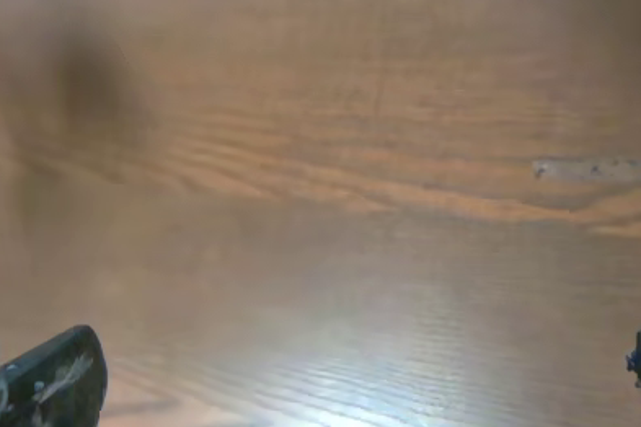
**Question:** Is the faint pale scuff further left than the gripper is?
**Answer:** no

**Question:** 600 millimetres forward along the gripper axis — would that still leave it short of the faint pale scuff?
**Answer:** no

